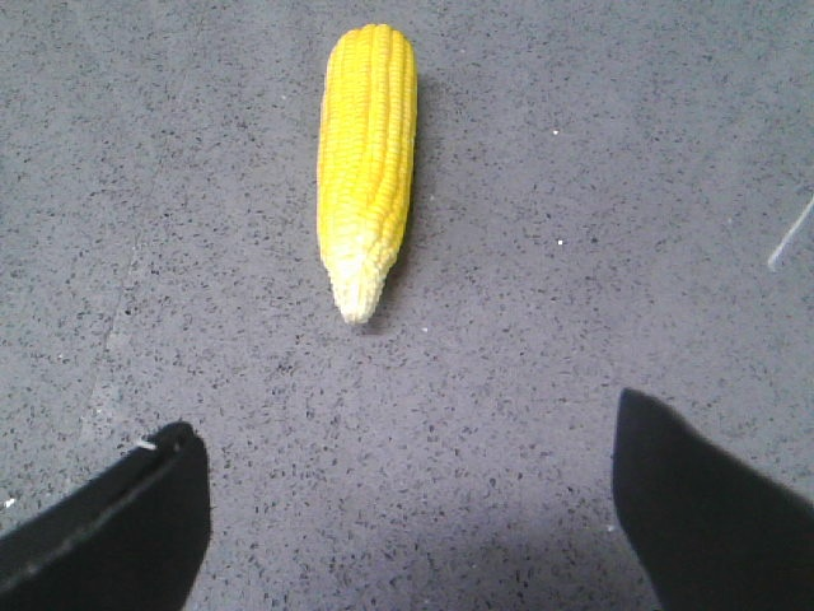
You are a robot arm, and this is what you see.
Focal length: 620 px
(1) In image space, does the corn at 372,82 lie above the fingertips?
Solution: yes
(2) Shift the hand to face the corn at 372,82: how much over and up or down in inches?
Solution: 0.8 to the left and 2.3 up
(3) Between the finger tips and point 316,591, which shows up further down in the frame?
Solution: point 316,591
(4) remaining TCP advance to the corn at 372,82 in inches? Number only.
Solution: 9.7
